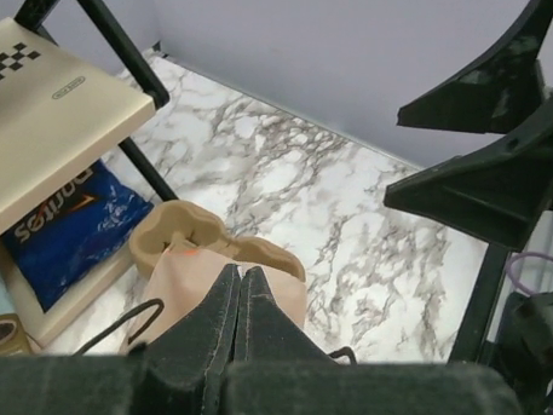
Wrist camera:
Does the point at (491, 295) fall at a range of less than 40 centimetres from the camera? No.
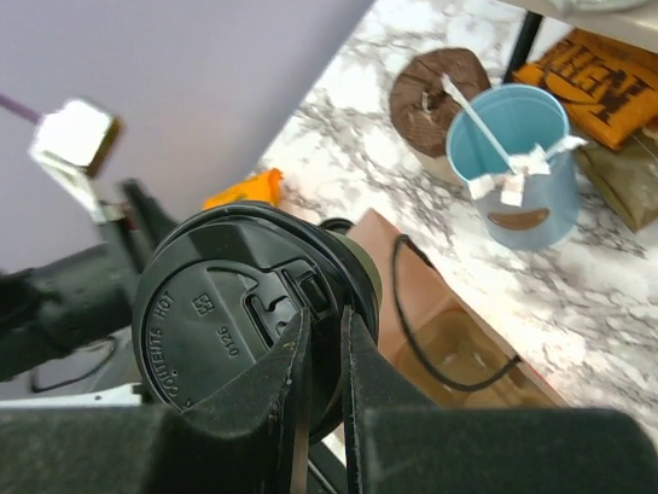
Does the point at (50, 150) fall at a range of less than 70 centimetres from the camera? Yes.
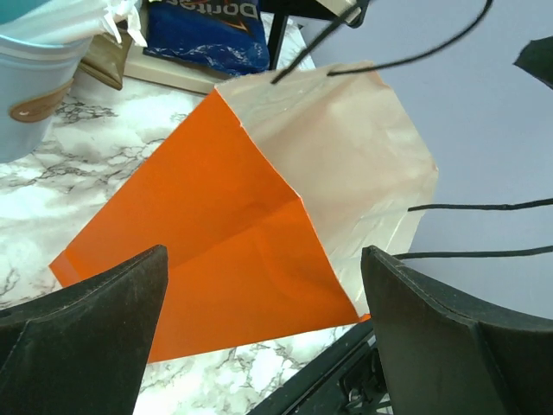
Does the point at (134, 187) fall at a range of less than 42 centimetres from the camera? Yes.
